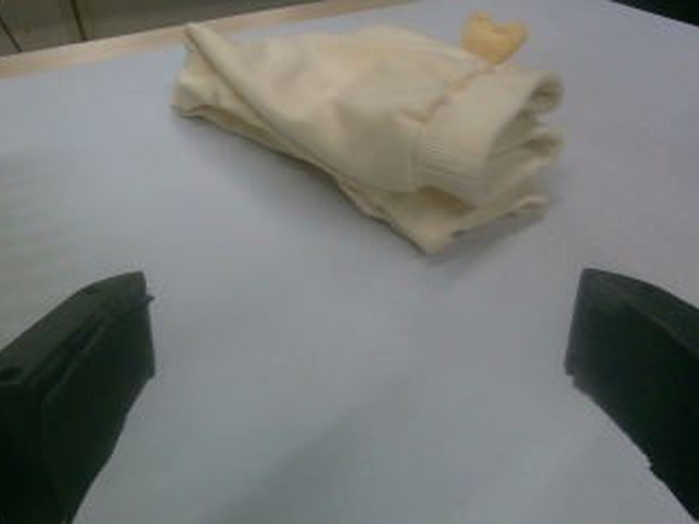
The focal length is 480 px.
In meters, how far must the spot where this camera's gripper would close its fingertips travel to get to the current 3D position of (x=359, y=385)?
0.063

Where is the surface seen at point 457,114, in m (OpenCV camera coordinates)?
(0.044, -0.060, 0.196)

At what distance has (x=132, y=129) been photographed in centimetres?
27.4

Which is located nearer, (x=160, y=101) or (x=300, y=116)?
(x=300, y=116)

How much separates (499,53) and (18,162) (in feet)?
0.915

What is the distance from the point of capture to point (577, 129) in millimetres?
315

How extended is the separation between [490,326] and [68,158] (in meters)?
0.232

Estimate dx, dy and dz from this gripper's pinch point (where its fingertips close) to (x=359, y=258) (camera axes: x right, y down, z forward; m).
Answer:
(0.003, -0.009, 0.099)

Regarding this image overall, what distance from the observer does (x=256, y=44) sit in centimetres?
28.8

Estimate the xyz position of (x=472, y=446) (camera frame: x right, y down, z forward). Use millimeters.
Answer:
(39, 59, 155)

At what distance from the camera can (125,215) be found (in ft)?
0.722

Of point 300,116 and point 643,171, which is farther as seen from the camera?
point 643,171

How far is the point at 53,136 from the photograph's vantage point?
0.263 m

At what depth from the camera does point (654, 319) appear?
3.05 inches

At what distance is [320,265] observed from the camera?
207 millimetres

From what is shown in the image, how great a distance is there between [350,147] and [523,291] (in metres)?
0.096

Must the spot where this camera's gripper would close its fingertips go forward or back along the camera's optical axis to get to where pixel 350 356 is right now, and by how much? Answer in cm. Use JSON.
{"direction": "forward", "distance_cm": 6.1}

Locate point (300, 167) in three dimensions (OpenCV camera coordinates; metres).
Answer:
(-0.027, -0.052, 0.260)

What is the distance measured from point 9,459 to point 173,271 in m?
0.144

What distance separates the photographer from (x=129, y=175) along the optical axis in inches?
9.55

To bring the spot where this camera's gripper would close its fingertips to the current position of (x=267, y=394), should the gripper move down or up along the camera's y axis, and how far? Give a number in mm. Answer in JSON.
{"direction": "down", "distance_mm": 38}

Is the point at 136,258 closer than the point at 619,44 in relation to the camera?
Yes

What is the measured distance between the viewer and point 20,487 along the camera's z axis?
0.194ft

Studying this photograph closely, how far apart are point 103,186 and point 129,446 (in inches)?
5.71

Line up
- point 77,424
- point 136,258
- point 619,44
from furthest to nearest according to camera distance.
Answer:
point 619,44, point 136,258, point 77,424

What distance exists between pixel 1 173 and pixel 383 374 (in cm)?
22.3

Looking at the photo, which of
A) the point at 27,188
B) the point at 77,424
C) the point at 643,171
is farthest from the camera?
the point at 643,171
